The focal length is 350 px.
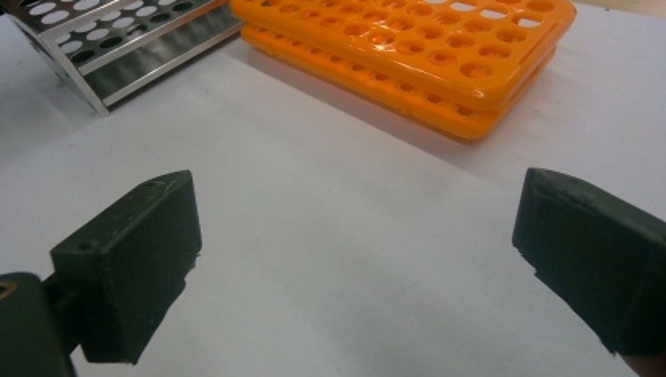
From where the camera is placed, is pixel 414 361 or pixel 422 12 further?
pixel 422 12

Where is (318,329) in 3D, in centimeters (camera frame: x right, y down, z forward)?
(-0.7, 6.7, 16.6)

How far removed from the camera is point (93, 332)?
0.063m

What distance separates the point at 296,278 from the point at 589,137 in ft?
0.681

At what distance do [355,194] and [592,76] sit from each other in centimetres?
20.9

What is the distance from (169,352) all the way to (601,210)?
179 mm

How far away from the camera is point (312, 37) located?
0.254m

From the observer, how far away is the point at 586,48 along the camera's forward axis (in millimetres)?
284

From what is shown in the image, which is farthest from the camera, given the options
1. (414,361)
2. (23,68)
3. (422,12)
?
(23,68)

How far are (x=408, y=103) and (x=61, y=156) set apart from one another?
10.25 inches

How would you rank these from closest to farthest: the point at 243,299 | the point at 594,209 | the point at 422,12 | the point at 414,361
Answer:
the point at 594,209 < the point at 414,361 < the point at 243,299 < the point at 422,12

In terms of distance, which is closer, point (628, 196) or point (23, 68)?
point (628, 196)

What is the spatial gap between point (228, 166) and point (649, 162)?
263 mm

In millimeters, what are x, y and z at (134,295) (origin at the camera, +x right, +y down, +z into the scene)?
(-38, 21, 66)

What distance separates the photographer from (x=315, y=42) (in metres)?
0.255

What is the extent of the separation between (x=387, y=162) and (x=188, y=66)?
220mm

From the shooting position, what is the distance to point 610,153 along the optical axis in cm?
21.6

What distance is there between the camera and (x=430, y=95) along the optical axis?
232 mm

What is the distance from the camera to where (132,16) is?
297mm

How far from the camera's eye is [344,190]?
0.714 feet

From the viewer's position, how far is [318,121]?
0.261 meters

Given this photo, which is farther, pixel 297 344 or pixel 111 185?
pixel 111 185

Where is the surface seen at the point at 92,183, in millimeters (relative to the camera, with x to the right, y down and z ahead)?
(-168, -3, 242)
